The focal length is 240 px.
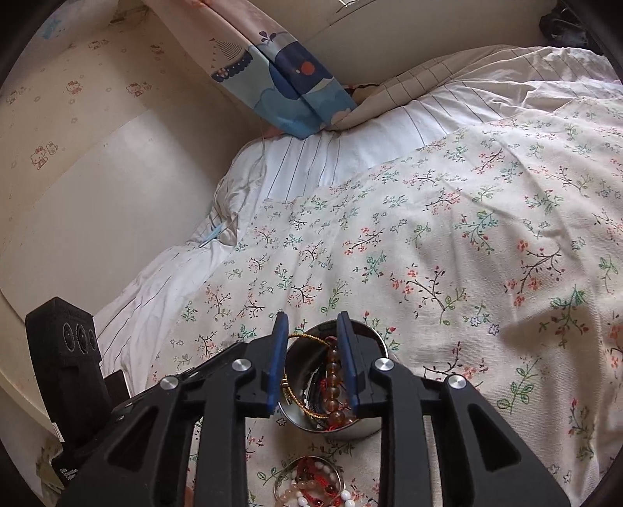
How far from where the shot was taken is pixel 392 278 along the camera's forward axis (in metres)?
0.24

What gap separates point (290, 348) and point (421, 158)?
0.38m

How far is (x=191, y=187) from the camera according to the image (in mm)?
821

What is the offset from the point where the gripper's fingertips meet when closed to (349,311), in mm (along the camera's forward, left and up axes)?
(120, -38, -16)

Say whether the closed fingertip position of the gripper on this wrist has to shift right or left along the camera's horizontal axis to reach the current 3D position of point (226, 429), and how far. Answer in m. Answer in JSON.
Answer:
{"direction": "left", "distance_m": 0.024}

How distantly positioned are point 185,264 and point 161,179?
44.8cm

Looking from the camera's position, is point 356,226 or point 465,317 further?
point 356,226

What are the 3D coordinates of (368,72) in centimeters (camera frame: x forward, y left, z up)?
(69.7, -21.5, 73.3)

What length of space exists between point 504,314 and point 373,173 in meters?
0.38

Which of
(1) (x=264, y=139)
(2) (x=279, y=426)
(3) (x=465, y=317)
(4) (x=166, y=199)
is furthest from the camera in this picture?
(1) (x=264, y=139)

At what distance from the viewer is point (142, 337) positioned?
360 millimetres

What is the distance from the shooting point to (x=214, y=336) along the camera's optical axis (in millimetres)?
370

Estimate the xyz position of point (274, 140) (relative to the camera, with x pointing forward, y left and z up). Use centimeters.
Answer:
(78.3, 14.0, 43.9)

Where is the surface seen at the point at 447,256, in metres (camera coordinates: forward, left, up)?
(0.208, -0.131, 0.005)

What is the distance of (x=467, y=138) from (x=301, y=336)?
0.40 metres

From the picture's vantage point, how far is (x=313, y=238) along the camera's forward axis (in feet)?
1.40

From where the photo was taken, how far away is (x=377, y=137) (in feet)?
1.83

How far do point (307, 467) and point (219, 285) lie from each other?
0.37 m

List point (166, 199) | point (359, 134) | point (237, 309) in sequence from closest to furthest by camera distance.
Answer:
1. point (237, 309)
2. point (359, 134)
3. point (166, 199)

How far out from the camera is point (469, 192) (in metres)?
0.22

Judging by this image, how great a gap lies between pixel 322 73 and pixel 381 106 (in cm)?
25.6

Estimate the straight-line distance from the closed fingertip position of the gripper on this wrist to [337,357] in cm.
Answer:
7.7

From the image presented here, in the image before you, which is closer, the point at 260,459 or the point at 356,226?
the point at 260,459

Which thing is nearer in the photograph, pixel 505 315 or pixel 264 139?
pixel 505 315

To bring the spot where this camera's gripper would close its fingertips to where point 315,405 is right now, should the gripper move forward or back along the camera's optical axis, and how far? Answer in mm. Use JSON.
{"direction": "forward", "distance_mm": 44}

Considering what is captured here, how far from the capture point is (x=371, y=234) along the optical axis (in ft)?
1.03

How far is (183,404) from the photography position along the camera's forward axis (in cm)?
6.2
